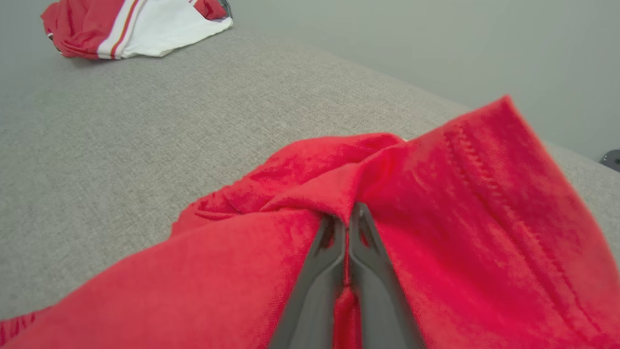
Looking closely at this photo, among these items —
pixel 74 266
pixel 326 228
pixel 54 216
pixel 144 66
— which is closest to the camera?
pixel 326 228

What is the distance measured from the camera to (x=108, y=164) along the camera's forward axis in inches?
7.67

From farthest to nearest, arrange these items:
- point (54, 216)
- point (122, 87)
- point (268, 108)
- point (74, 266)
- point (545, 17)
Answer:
1. point (545, 17)
2. point (122, 87)
3. point (268, 108)
4. point (54, 216)
5. point (74, 266)

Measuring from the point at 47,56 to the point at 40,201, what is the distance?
0.851 feet

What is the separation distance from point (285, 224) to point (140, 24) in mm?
357

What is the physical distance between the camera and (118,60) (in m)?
0.31

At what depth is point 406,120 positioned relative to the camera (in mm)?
217

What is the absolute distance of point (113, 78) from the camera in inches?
11.10

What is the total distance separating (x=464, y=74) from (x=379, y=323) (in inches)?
21.00

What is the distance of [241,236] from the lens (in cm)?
9.9

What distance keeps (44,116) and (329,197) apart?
10.65 inches

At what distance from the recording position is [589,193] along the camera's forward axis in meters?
0.16

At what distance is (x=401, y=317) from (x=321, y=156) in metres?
0.07

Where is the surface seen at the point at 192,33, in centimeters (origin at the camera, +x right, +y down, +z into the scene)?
(-13.0, -15.8, 34.5)

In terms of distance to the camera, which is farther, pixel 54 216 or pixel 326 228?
pixel 54 216

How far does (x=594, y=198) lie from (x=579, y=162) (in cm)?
4.1

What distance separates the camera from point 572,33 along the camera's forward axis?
0.35 metres

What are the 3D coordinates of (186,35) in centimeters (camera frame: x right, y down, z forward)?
(-13.6, -15.3, 34.1)

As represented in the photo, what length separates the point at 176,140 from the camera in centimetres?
20.7

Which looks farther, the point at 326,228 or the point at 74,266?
the point at 74,266

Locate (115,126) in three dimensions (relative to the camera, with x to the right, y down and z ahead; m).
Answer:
(-0.140, -0.035, 0.224)

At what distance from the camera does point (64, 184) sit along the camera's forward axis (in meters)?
0.19

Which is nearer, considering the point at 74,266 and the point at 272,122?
the point at 74,266
